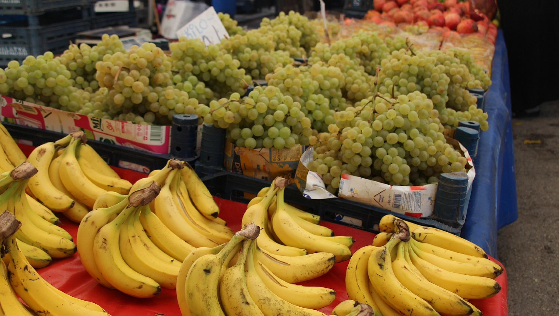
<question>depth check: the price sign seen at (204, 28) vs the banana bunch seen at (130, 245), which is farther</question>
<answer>the price sign</answer>
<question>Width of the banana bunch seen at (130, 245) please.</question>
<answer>about 177 mm</answer>
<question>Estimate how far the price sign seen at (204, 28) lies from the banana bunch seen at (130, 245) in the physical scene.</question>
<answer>about 889 mm</answer>
